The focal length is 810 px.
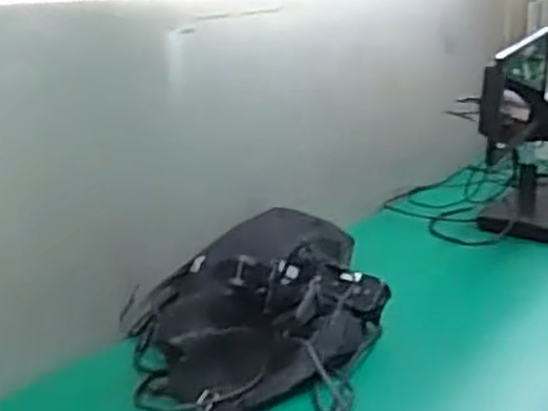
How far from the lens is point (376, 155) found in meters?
1.433

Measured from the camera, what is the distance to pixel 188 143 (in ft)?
3.477

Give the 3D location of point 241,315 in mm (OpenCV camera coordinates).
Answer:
(-35, 122, 931)

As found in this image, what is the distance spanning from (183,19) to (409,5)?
528 millimetres

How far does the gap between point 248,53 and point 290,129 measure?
0.553 ft

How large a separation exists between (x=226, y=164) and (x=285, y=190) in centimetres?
15.4

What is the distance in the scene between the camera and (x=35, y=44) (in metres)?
0.828

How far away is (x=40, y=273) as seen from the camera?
902 millimetres

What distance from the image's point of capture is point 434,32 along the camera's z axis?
1.463m

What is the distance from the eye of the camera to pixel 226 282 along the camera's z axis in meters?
0.931

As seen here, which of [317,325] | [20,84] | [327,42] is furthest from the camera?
[327,42]

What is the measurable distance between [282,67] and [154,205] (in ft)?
0.994

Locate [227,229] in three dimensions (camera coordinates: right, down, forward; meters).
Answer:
(-0.062, 0.032, 1.132)

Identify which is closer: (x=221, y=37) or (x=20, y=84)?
(x=20, y=84)

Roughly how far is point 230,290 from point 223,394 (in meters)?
0.137

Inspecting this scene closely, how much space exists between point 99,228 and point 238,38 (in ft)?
1.040

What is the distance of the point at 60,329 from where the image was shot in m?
0.935

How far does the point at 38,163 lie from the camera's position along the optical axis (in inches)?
34.29

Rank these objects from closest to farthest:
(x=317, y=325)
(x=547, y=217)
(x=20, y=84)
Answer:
(x=20, y=84), (x=317, y=325), (x=547, y=217)

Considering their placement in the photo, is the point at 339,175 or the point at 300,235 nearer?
the point at 300,235

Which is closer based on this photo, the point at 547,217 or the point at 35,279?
the point at 35,279

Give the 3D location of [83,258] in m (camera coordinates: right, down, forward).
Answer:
(-0.213, 0.057, 0.946)

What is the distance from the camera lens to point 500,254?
4.341 feet
